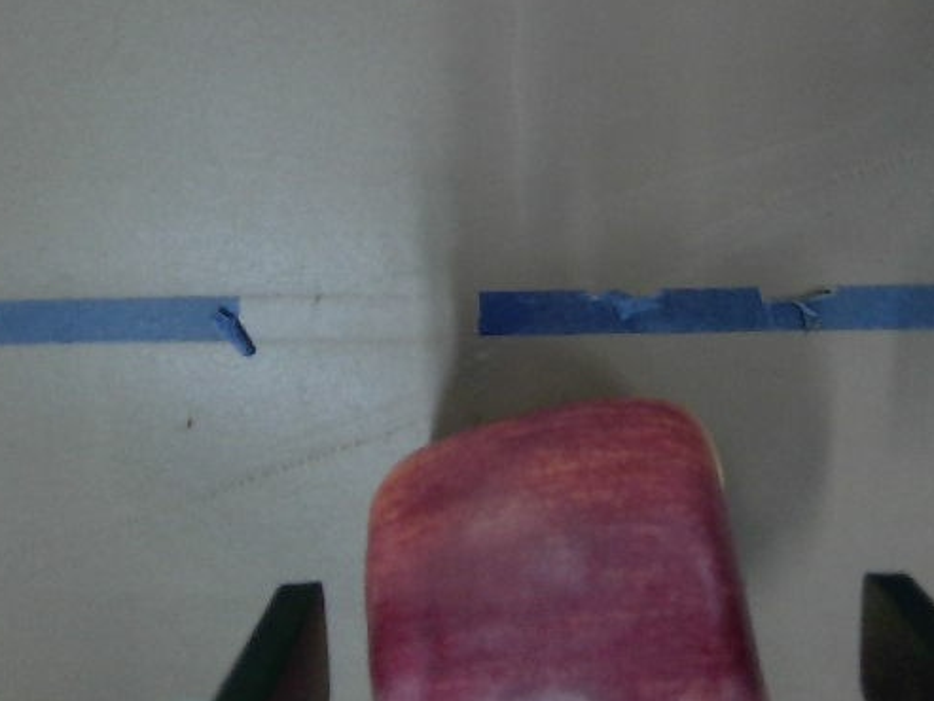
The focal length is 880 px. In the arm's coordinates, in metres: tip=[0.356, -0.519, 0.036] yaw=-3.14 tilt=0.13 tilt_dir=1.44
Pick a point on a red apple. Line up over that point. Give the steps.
Red apple: pixel (554, 588)
Going straight down, the gripper lands at: (589, 603)
Error right in the image ~ -0.006 m
Error up in the image ~ 0.018 m
Image right, in the arm's axes = (cos(yaw), sin(yaw)) = (cos(-3.14), sin(-3.14)) = (-1.000, -0.002)
Image up, in the arm's axes = (-sin(yaw), cos(yaw)) = (0.002, -1.000)
Move = error right * image right + error up * image up = -0.006 * (-1.000, -0.002) + 0.018 * (0.002, -1.000) = (0.006, -0.018) m
Goal = tip + move = (0.356, -0.519) + (0.006, -0.018) = (0.362, -0.537) m
Distance to move = sqrt(0.006**2 + (-0.018)**2) = 0.019 m
Lined up to begin with (within 0.02 m)? 0.019 < 0.02, so yes
